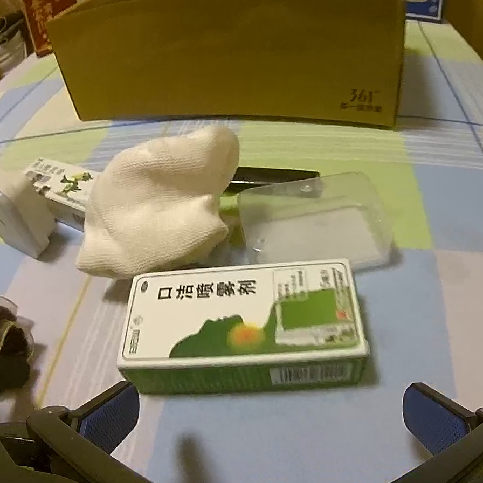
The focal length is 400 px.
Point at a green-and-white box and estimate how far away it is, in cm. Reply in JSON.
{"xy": [264, 325], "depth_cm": 18.6}
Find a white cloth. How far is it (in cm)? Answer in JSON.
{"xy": [153, 201], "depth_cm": 21.4}
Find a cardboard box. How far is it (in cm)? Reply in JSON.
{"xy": [282, 36], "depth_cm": 28.0}
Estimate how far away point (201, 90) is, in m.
0.339
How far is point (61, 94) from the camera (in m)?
0.456
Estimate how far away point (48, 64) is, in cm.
54.5
